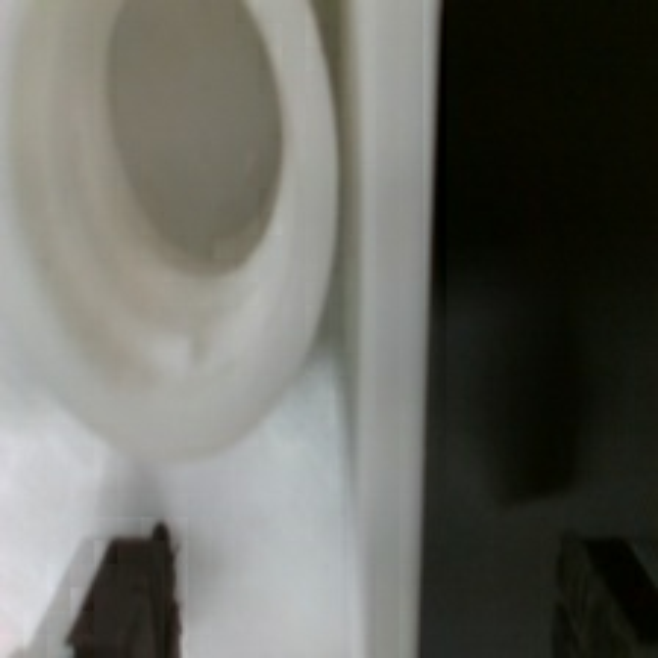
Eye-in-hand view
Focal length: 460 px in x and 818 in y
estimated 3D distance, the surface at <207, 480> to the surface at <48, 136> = 4.4 centimetres
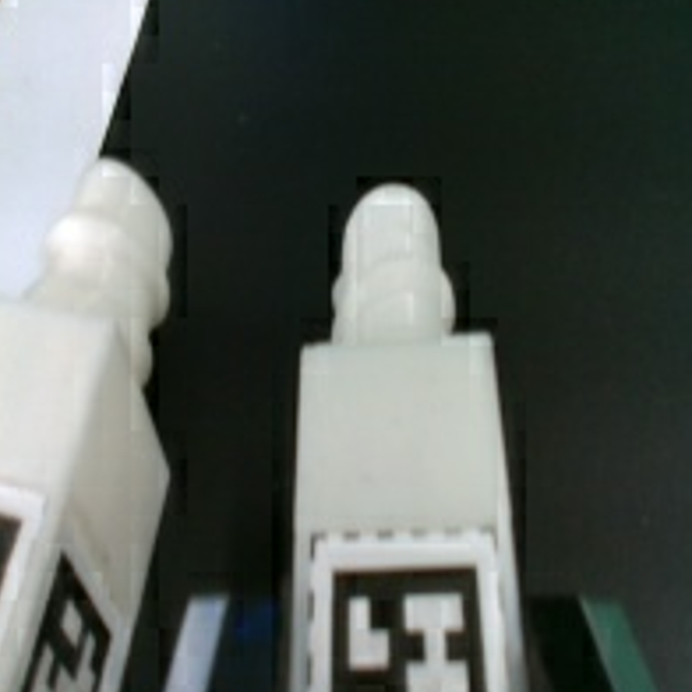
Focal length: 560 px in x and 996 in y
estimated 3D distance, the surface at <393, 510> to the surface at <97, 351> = 4.8 centimetres
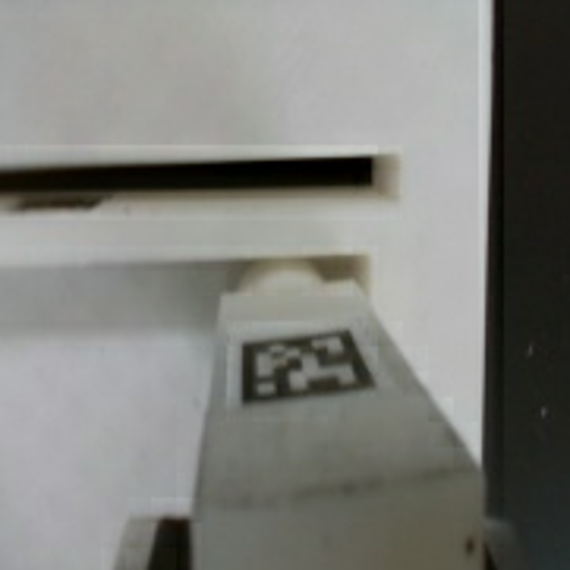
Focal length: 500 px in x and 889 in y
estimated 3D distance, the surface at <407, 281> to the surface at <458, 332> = 1.4 centimetres
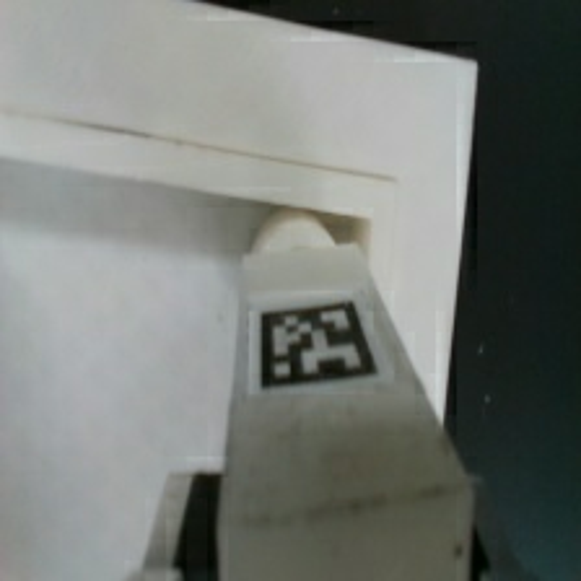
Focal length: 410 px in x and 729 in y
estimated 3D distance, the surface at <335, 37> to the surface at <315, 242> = 3.3 centimetres
